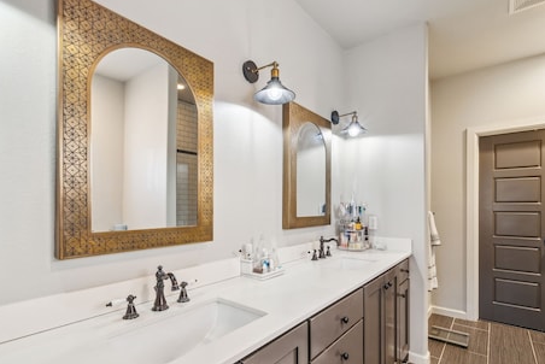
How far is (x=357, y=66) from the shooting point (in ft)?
9.19

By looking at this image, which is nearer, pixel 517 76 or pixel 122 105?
pixel 122 105

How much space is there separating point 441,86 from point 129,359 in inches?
156

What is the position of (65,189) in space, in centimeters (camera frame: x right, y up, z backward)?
(-69, -3, -91)

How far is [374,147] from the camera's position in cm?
261

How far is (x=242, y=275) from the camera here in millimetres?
1545

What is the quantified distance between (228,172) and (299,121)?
2.74 ft

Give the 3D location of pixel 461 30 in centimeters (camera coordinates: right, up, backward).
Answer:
(163, 130, -260)

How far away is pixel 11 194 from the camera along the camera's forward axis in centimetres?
82

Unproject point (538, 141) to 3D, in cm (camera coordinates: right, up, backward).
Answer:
(266, 39, -297)

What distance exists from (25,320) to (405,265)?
2326 millimetres

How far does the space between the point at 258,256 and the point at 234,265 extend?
0.54ft

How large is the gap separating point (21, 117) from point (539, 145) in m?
4.04

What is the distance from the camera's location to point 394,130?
253cm

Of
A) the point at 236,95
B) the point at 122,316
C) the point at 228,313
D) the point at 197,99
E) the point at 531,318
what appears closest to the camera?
the point at 122,316

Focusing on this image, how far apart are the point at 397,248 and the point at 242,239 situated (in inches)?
58.9

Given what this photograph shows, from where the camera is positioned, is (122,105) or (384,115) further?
(384,115)

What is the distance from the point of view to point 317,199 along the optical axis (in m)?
2.32

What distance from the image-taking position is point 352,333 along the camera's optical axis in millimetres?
1400

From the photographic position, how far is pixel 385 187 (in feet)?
8.32

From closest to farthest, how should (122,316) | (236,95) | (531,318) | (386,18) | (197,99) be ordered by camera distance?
1. (122,316)
2. (197,99)
3. (236,95)
4. (386,18)
5. (531,318)

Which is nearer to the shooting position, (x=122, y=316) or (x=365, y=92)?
(x=122, y=316)

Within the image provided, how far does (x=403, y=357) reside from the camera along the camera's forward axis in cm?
212
